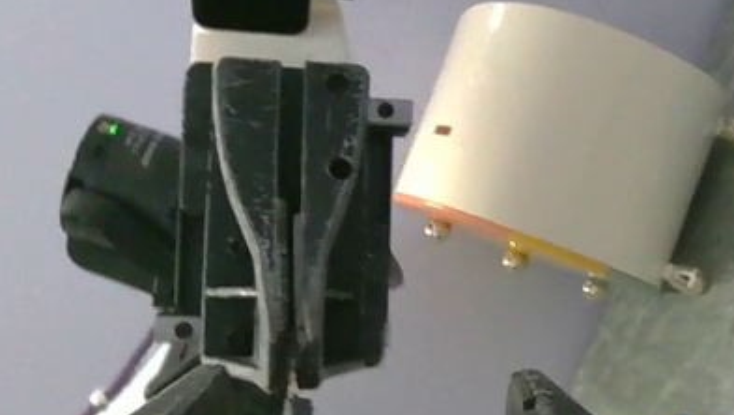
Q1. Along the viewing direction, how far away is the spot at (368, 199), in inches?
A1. 11.2 inches

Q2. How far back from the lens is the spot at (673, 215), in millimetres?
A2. 638 millimetres

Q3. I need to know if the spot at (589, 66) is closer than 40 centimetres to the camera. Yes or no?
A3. No

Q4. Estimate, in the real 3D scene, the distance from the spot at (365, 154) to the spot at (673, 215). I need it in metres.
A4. 0.449 metres

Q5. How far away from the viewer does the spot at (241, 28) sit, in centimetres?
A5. 29.7 centimetres

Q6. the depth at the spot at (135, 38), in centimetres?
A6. 80.4 centimetres

